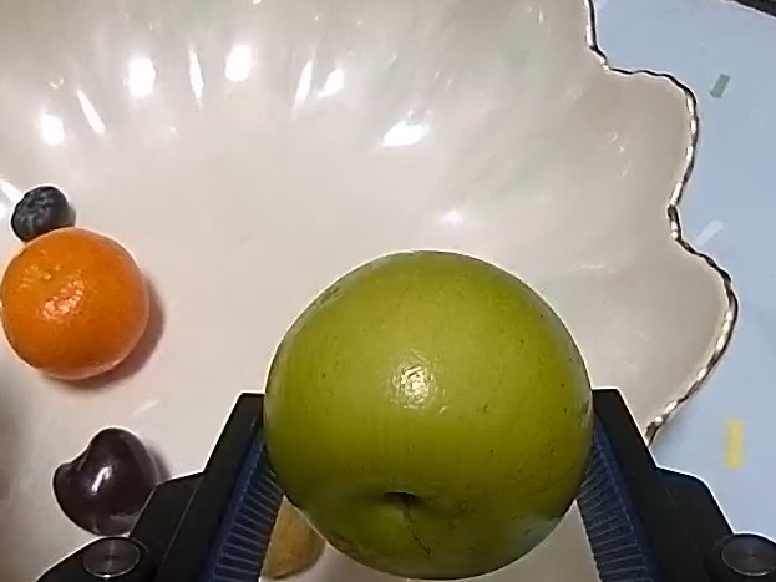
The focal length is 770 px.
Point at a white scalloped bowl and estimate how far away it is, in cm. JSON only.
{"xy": [260, 90], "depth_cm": 27.5}
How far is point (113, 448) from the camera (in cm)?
18.3
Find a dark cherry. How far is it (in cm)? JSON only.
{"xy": [101, 490], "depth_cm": 17.8}
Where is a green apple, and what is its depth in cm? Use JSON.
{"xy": [426, 399], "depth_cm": 9.0}
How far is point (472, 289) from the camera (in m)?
0.098
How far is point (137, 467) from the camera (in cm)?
18.3
